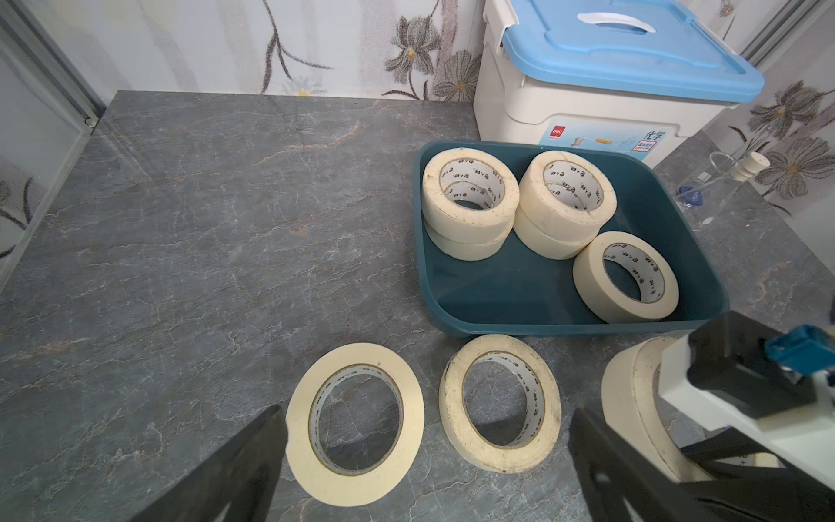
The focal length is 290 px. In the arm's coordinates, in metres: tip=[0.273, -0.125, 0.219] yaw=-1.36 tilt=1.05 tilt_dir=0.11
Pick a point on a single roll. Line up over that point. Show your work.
Single roll: pixel (587, 280)
Going straight down, the gripper lands at: (389, 445)
Error right in the picture ≈ 0.235 m
Error up in the picture ≈ 0.163 m
Picture right, in the arm's axes = (cos(yaw), sin(yaw)) = (cos(-1.36), sin(-1.36)) = (0.209, -0.978)
Picture up, in the arm's axes = (-sin(yaw), cos(yaw)) = (0.978, 0.209)
Move = error right * picture right + error up * picture up = 0.235 * (0.209, -0.978) + 0.163 * (0.978, 0.209) = (0.209, -0.196) m
Target = tip + move = (0.273, -0.125) + (0.209, -0.196) = (0.482, -0.321) m
Distance to move = sqrt(0.209^2 + (-0.196)^2) = 0.287 m
Already lined up (within 0.02 m)? 0.287 >= 0.02, so no
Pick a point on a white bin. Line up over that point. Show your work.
White bin: pixel (564, 103)
Going straight down, the gripper lands at: (389, 445)
Error right in the picture ≈ 0.189 m
Error up in the picture ≈ 0.335 m
Picture right, in the arm's axes = (cos(yaw), sin(yaw)) = (cos(-1.36), sin(-1.36)) = (0.209, -0.978)
Picture up, in the arm's axes = (-sin(yaw), cos(yaw)) = (0.978, 0.209)
Move = error right * picture right + error up * picture up = 0.189 * (0.209, -0.978) + 0.335 * (0.978, 0.209) = (0.367, -0.115) m
Target = tip + move = (0.273, -0.125) + (0.367, -0.115) = (0.640, -0.240) m
Distance to move = sqrt(0.367^2 + (-0.115)^2) = 0.385 m
Already lined up (within 0.02 m)? 0.385 >= 0.02, so no
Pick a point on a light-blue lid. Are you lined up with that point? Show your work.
Light-blue lid: pixel (632, 58)
Going straight down, the gripper lands at: (389, 445)
Error right in the picture ≈ 0.255 m
Error up in the picture ≈ 0.362 m
Picture right, in the arm's axes = (cos(yaw), sin(yaw)) = (cos(-1.36), sin(-1.36)) = (0.209, -0.978)
Picture up, in the arm's axes = (-sin(yaw), cos(yaw)) = (0.978, 0.209)
Move = error right * picture right + error up * picture up = 0.255 * (0.209, -0.978) + 0.362 * (0.978, 0.209) = (0.407, -0.174) m
Target = tip + move = (0.273, -0.125) + (0.407, -0.174) = (0.680, -0.299) m
Distance to move = sqrt(0.407^2 + (-0.174)^2) = 0.443 m
Lined up (within 0.02 m)? 0.443 >= 0.02, so no
